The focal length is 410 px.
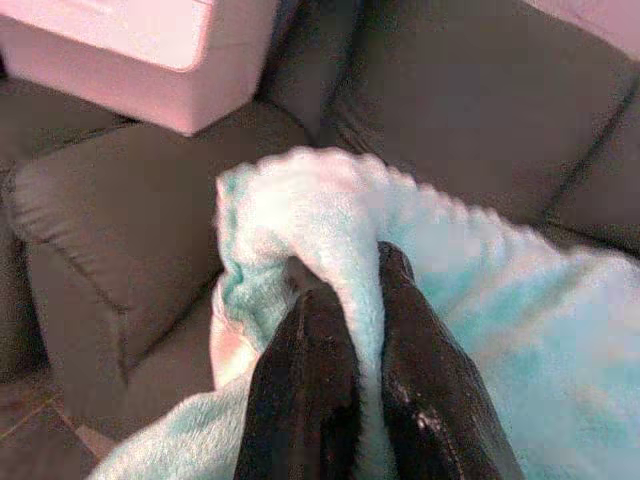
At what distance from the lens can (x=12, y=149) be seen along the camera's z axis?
429 mm

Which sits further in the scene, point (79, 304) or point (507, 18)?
point (507, 18)

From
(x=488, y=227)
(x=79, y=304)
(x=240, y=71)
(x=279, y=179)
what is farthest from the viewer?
(x=240, y=71)

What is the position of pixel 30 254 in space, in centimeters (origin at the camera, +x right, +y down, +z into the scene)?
(-27.1, 1.4, 37.1)

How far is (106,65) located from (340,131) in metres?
0.435

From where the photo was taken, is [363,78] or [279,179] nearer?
[279,179]

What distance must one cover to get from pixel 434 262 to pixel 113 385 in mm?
434

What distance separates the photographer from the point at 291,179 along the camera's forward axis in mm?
107

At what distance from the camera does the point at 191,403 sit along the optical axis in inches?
3.17

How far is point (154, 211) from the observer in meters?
0.442

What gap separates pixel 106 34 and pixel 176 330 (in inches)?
12.62

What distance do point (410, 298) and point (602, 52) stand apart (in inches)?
37.52

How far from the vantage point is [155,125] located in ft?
1.759

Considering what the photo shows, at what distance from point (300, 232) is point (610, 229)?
3.103 ft

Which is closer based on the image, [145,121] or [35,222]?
[35,222]

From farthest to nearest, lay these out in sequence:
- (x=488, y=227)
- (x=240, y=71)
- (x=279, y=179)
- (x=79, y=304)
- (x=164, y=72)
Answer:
(x=240, y=71), (x=164, y=72), (x=79, y=304), (x=488, y=227), (x=279, y=179)

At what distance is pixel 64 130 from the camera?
19.11 inches

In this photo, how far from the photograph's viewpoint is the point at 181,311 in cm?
44.7

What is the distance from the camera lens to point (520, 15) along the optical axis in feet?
2.503

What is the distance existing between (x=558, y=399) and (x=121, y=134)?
53.8 centimetres

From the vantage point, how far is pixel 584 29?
2.596 ft

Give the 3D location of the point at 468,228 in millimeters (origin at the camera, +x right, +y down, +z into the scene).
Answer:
(49, -4, 139)

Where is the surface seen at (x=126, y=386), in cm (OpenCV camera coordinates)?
(-21.1, 15.7, 42.9)
